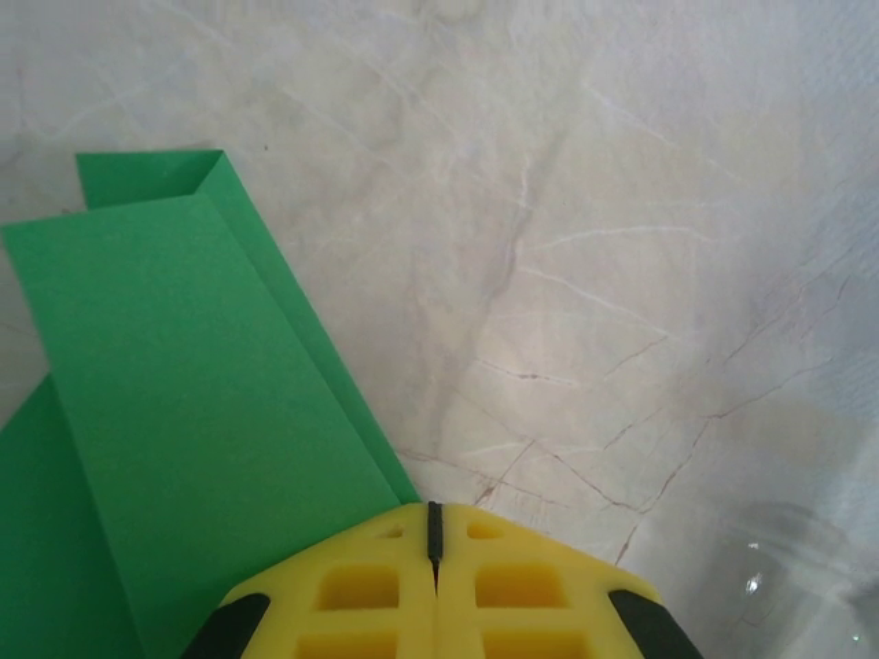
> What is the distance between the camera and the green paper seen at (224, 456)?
Approx. 6.7 centimetres
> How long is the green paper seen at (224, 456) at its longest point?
Approx. 4.8 centimetres
